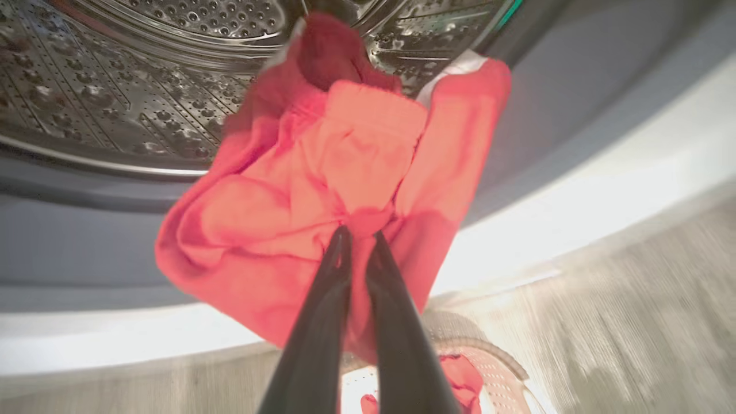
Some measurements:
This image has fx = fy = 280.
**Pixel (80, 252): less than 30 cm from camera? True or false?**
True.

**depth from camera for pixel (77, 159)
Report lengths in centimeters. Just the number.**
18

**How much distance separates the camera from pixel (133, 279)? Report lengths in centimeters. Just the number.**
16

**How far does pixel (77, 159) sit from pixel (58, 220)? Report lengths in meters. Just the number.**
0.05

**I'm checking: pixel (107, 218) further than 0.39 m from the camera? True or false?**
False.

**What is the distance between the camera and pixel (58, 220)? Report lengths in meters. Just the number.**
0.15

